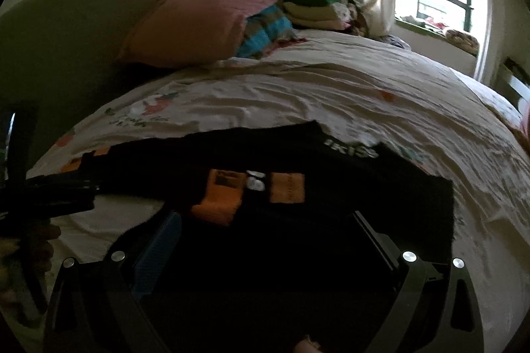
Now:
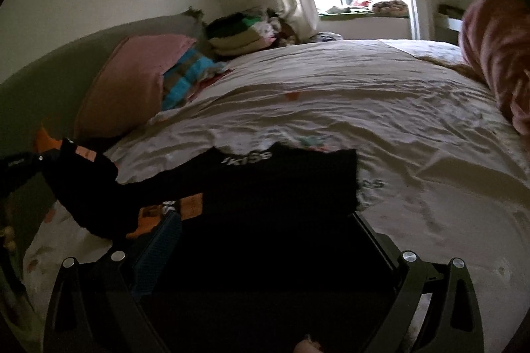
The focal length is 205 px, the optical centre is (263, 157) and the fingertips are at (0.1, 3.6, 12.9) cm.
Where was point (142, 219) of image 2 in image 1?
[214, 187]
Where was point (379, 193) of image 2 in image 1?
[460, 230]
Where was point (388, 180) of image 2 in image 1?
[466, 220]
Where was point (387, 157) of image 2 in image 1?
[468, 198]
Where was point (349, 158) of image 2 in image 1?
[446, 188]
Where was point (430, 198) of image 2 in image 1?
[489, 248]
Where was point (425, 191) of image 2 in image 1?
[486, 240]
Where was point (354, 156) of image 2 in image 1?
[451, 188]
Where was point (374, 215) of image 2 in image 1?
[457, 249]
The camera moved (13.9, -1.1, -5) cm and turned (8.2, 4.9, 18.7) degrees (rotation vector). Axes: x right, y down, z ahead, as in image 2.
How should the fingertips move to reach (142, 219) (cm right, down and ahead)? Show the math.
Match in image 1: (214, 187)
Lens distortion: too large to triangulate
Estimated depth ≈ 28.1 cm
Right of the camera ≈ -19.9 cm
Down from the camera ≈ 10.3 cm
Offset = (right, down, depth) − fingertips = (-19.9, 10.3, 28.1) − (0.1, 3.6, 12.9) = (-20.0, 6.7, 15.2) cm
Between the fingers? no
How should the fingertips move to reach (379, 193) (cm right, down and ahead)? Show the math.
Match in image 1: (460, 230)
Lens distortion: too large to triangulate
Estimated depth ≈ 23.9 cm
Right of the camera ≈ 15.5 cm
Down from the camera ≈ 4.8 cm
Offset = (right, down, depth) − fingertips = (15.5, 4.8, 23.9) − (0.1, 3.6, 12.9) = (15.4, 1.2, 11.0) cm
Between the fingers? no
